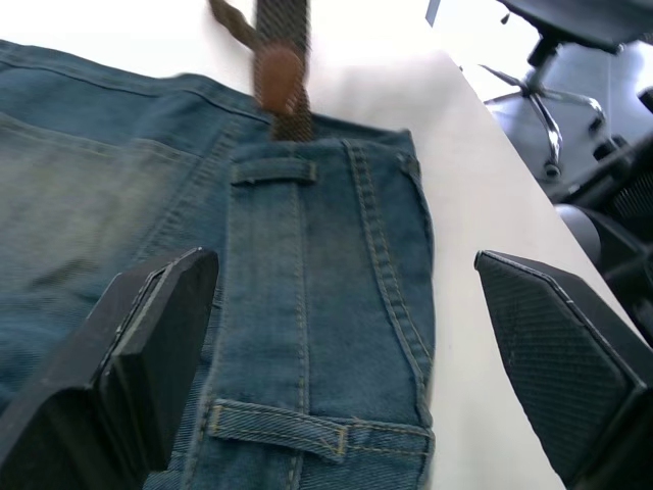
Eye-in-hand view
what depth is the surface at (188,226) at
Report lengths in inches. 8.8 inches
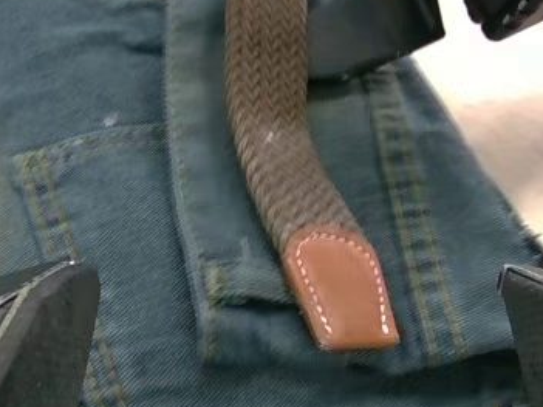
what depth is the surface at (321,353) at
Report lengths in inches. 6.7 inches
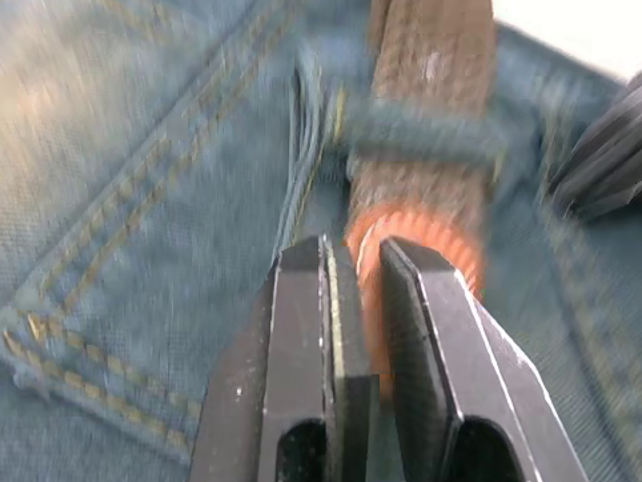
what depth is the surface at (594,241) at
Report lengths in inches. 5.3 inches
